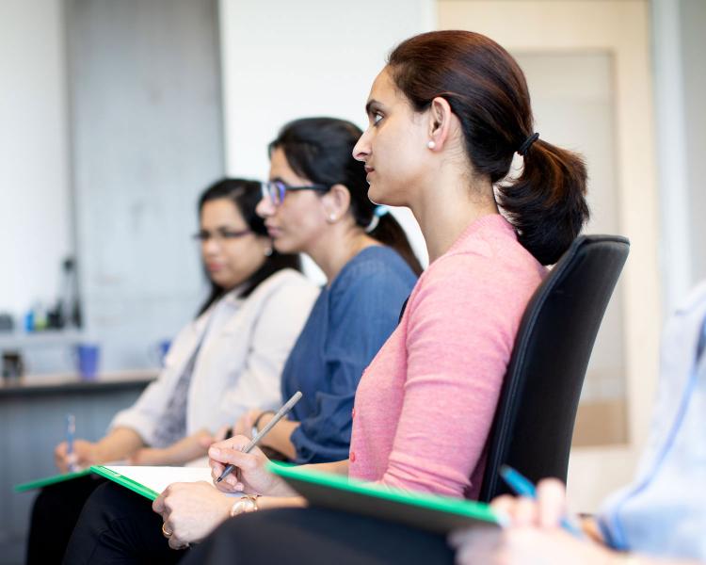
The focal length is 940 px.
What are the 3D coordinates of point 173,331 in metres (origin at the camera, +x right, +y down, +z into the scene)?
(-0.74, 0.20, 3.87)

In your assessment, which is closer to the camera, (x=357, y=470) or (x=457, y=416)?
(x=457, y=416)

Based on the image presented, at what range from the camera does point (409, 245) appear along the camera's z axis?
2.18 meters

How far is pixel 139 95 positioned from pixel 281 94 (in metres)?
0.59

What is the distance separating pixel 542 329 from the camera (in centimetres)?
110

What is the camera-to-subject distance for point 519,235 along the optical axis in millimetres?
1385

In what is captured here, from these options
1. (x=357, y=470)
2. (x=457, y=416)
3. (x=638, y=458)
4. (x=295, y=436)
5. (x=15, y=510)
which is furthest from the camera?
(x=638, y=458)

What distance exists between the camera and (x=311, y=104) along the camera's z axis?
13.2 ft

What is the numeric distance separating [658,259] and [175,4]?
94.9 inches

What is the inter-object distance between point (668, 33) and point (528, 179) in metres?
3.22

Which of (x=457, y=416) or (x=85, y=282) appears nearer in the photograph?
(x=457, y=416)

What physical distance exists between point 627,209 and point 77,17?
2.52 metres

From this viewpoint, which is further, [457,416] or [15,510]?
[15,510]

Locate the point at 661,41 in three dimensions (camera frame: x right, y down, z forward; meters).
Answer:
(1.41, -1.10, 4.27)

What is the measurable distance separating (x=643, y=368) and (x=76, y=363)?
247 centimetres

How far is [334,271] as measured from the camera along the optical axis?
220cm

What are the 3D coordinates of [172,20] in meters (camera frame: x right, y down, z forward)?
(-0.75, -1.08, 3.87)

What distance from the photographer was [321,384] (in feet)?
6.28

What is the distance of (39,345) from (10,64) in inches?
48.5

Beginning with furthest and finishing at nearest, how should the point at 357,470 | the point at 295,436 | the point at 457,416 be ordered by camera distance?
1. the point at 295,436
2. the point at 357,470
3. the point at 457,416

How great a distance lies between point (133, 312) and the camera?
12.6 feet

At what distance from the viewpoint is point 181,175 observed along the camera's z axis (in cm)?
388

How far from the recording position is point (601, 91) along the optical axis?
425 centimetres
